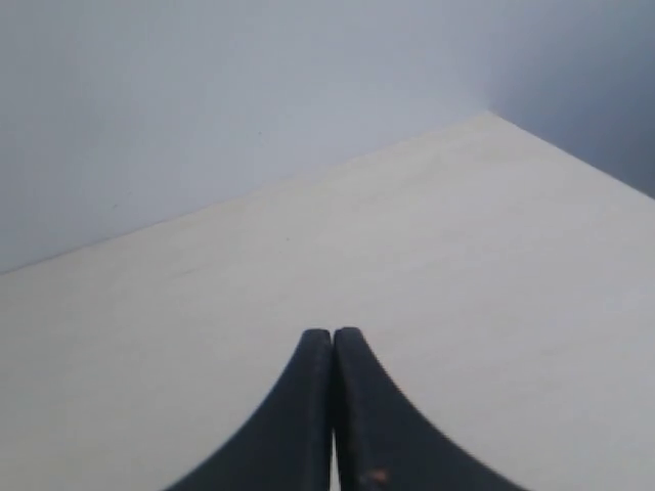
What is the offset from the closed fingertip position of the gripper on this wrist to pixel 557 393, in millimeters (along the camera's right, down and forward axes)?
(162, 85, 240)

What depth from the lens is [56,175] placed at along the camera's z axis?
0.625 meters

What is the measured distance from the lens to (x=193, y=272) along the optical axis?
1.882 feet

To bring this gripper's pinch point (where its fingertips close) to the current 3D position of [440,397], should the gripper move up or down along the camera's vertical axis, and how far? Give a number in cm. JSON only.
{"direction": "down", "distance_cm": 9.4}

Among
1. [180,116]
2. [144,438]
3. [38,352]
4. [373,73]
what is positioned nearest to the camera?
[144,438]

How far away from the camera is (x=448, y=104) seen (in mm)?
729

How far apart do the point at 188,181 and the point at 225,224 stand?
8.6cm

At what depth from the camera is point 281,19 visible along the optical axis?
59.7 cm

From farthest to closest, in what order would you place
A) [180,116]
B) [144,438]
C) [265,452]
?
[180,116], [144,438], [265,452]

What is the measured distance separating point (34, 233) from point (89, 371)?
0.270 metres

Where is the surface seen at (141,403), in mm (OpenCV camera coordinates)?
(-156, 151, 432)

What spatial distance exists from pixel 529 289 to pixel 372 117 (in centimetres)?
35.1

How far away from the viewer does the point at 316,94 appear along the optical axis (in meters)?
0.664

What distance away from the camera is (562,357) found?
384 mm

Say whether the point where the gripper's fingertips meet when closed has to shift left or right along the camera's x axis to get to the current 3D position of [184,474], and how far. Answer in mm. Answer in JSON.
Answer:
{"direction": "left", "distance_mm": 104}

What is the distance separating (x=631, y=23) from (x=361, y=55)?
0.411 metres

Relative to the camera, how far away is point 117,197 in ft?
2.179

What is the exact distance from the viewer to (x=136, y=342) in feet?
1.630

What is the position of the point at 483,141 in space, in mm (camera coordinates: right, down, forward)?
(214, -115, 689)

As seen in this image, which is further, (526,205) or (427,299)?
(526,205)

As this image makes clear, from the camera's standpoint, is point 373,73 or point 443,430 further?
point 373,73

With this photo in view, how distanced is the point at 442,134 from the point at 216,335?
43.9cm

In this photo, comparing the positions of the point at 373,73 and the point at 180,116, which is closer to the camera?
the point at 180,116

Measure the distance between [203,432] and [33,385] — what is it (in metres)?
0.196

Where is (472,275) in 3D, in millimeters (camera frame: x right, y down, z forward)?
(138, 47, 477)

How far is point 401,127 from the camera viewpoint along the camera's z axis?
728 mm

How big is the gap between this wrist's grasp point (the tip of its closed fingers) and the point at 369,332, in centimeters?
33.1
